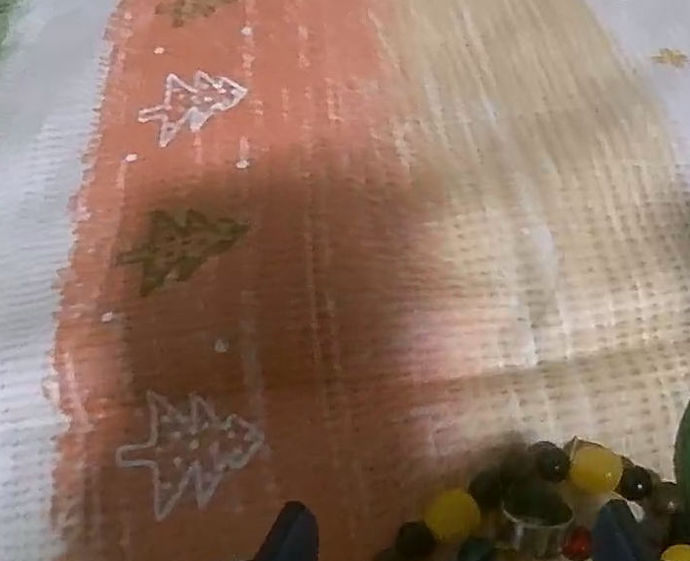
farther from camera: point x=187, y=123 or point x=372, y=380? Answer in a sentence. Point x=187, y=123 is the farther one.
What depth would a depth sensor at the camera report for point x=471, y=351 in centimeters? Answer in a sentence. It's 16.3 cm away.
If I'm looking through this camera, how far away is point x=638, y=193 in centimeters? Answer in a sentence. It's roughly 18.0 cm from the lens.
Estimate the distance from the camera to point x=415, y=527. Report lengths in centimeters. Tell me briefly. Approximately 14.1 cm.
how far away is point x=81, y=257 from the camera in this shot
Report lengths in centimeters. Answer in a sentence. Point x=81, y=257 sits about 18.9 cm away.
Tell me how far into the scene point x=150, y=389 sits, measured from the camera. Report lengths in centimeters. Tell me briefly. Roughly 16.5 cm.
